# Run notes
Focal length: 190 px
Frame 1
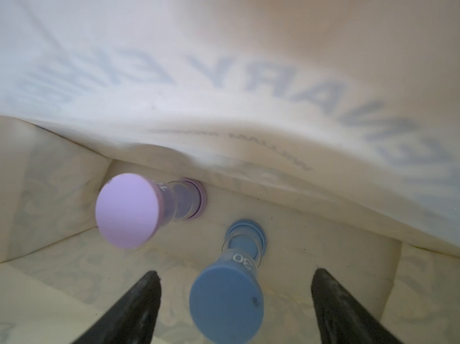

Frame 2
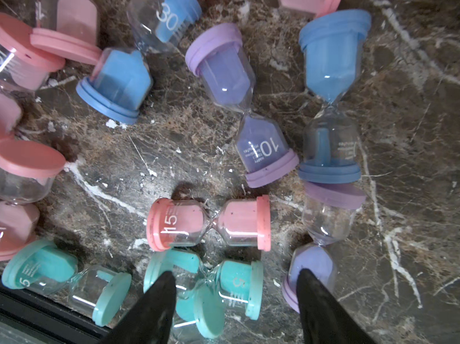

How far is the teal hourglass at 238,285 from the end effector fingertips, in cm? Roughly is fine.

8

